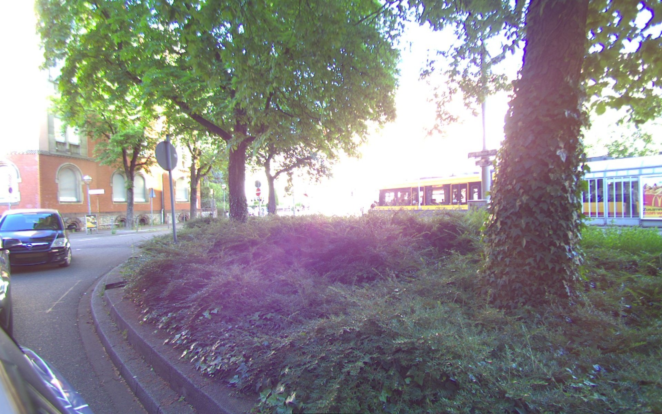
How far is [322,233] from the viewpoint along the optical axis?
5824 millimetres

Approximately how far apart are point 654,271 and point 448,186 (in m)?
22.8

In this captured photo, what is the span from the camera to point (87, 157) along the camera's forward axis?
84.1 feet

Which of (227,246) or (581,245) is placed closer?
(581,245)

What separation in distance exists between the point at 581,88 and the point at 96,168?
3096 centimetres

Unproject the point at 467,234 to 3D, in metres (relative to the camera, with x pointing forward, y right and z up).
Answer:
(6.05, 2.49, -0.48)

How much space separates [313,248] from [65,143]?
26.5m

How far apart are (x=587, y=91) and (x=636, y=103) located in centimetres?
54

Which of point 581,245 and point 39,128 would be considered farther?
point 39,128

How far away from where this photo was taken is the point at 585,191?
307cm

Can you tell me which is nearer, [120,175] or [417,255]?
[417,255]

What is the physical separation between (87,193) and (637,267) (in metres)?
30.3

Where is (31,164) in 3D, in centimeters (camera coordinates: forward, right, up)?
(2203, -1886, 259)

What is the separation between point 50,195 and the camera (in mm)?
22738

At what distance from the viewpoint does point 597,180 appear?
10.3ft

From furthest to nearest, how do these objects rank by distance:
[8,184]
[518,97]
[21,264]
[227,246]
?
[8,184], [21,264], [227,246], [518,97]

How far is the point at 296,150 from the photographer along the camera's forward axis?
827 inches

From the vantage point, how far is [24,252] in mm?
8487

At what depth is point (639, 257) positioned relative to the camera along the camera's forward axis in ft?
14.6

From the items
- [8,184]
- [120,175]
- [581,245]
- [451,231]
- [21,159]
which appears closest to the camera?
[581,245]

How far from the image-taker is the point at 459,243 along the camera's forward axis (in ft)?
19.6

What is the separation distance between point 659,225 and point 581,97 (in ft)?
11.8

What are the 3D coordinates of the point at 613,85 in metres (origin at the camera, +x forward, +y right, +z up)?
(3.27, 2.74, 1.11)
